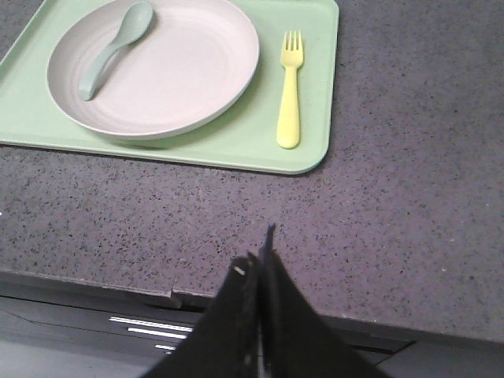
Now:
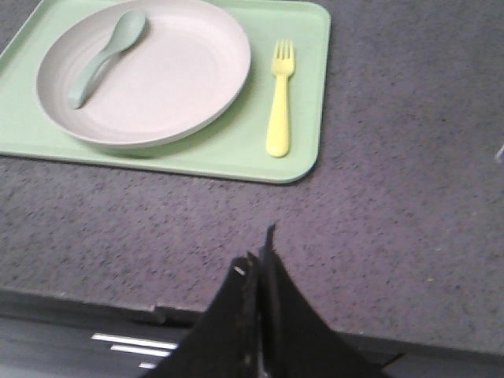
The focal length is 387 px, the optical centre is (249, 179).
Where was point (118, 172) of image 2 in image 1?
[131, 163]
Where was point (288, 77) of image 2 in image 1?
[297, 68]
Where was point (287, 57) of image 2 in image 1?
[295, 49]
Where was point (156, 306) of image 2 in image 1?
[172, 292]
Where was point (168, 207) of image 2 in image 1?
[181, 197]
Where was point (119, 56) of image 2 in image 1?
[127, 48]
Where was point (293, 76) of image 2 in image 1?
[302, 67]
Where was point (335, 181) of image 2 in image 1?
[346, 172]
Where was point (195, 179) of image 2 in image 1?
[207, 170]
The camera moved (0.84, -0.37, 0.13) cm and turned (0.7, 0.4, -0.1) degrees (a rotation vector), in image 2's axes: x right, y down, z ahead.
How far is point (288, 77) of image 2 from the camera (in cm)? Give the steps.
In image 1: (297, 68)
Lens distortion: small
With the camera's turn undone = (297, 68) rotated by (-0.7, -0.4, 0.1) degrees = (294, 73)
Disparity in x = 294 - 288 = 6 px, too small to triangulate
Depth ≈ 43.0 cm
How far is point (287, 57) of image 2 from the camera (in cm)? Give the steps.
In image 1: (295, 49)
Lens distortion: small
With the camera's turn undone = (295, 49) rotated by (-0.7, -0.4, 0.1) degrees = (292, 54)
Disparity in x = 292 - 287 = 5 px, too small to triangulate
Depth ≈ 44.5 cm
